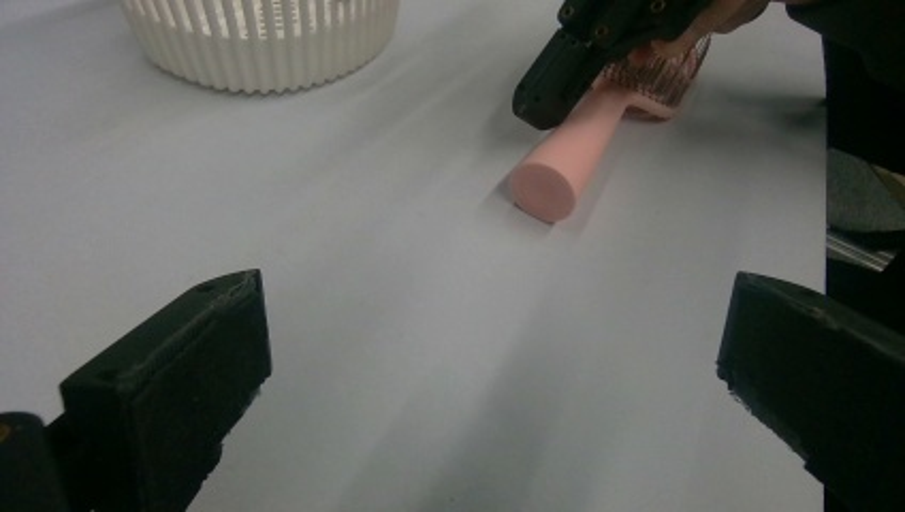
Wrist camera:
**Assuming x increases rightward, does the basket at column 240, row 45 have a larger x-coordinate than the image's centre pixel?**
no

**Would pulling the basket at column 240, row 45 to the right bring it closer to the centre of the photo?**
yes

